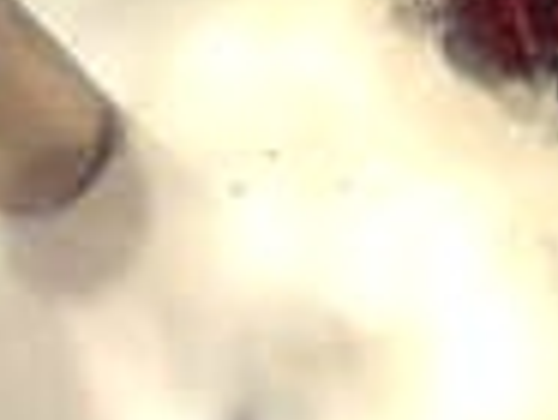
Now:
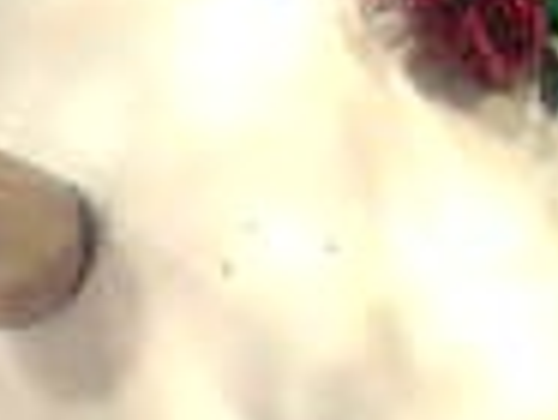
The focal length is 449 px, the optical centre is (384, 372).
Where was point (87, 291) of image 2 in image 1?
[91, 194]
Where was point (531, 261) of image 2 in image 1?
[529, 236]
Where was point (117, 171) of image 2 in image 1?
[147, 84]
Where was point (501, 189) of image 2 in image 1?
[511, 165]
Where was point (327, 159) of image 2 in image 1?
[354, 107]
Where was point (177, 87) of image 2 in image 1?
[222, 18]
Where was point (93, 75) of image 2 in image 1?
out of view
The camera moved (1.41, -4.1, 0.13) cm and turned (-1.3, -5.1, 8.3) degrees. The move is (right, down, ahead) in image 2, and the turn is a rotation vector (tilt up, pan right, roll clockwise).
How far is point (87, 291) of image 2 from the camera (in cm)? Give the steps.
In image 1: (91, 194)
Lens distortion: too large to triangulate
Depth by eye ≈ 25.6 cm
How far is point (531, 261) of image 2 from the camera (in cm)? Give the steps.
In image 1: (529, 236)
Lens distortion: too large to triangulate
Depth by eye ≈ 27.1 cm
